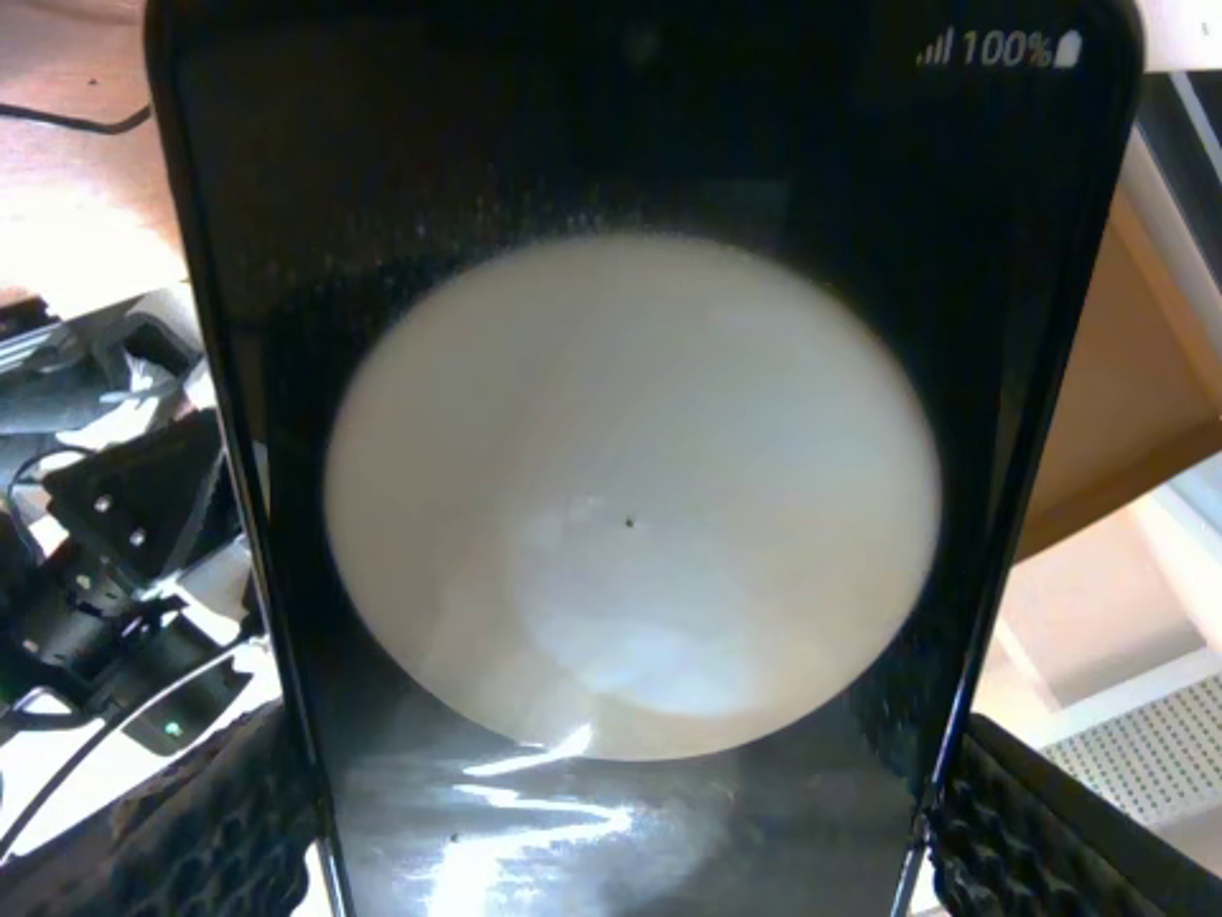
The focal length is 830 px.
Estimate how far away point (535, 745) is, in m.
0.09
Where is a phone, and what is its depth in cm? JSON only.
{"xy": [877, 141], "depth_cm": 6.1}
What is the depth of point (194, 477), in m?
0.37
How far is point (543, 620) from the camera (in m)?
0.08
